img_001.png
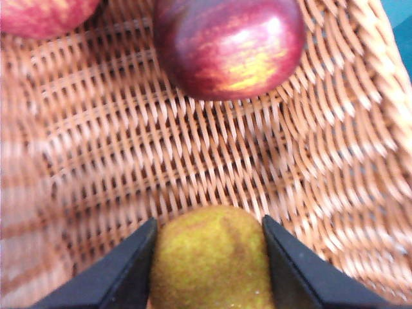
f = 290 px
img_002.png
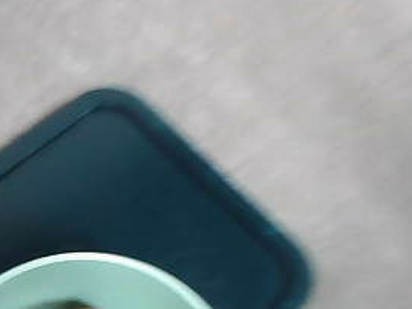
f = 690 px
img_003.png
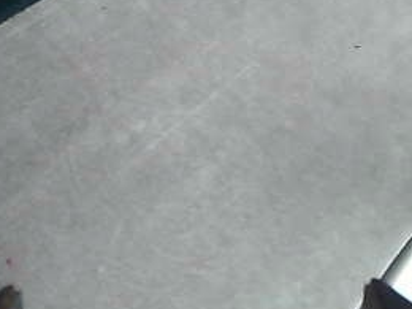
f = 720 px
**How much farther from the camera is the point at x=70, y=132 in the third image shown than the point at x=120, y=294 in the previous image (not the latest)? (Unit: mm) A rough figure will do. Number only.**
83

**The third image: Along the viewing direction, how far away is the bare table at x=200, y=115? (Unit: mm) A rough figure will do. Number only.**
420

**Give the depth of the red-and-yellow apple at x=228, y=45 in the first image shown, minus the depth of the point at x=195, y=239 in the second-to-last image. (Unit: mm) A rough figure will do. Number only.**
-250

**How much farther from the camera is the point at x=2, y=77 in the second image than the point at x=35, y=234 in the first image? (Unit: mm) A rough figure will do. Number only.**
243

